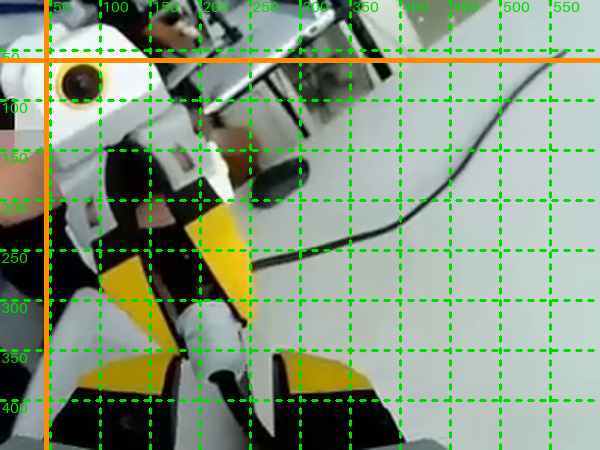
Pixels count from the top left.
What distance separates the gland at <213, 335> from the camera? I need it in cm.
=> 12.6 cm
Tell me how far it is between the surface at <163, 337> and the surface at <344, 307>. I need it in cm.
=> 25.2 cm
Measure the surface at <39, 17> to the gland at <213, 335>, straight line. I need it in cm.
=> 388.9 cm
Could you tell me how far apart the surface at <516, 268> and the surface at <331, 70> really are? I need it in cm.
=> 258.0 cm
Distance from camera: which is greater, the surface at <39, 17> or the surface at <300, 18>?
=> the surface at <39, 17>
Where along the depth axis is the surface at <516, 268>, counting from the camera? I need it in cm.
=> 28.8 cm
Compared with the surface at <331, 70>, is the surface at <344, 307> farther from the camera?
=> no
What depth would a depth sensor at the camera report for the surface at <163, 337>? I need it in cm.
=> 13.2 cm
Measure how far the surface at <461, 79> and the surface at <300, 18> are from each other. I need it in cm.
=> 30.3 cm
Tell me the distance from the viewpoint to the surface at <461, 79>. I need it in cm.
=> 50.6 cm
